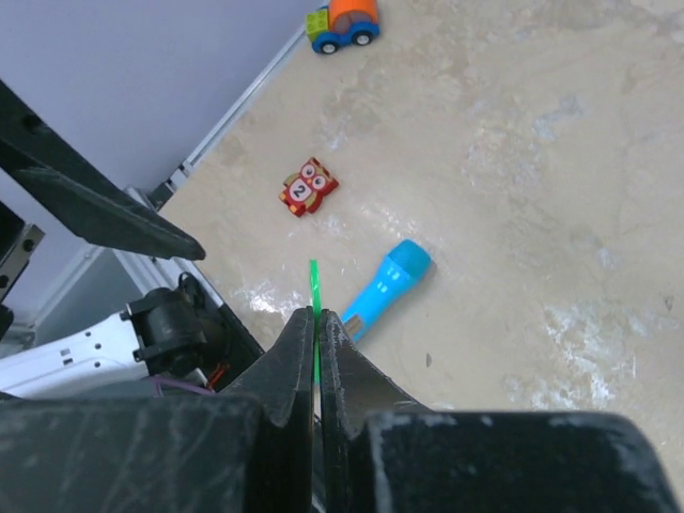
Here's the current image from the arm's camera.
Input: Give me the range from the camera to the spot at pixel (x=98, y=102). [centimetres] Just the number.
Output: 59.6
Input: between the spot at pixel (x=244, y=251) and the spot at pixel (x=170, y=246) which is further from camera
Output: spot at pixel (x=244, y=251)
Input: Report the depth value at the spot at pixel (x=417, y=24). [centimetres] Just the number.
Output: 61.6
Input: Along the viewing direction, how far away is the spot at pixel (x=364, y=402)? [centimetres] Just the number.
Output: 7.8
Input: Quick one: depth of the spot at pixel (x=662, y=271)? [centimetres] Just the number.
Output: 46.4
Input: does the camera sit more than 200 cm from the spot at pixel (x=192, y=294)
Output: No.
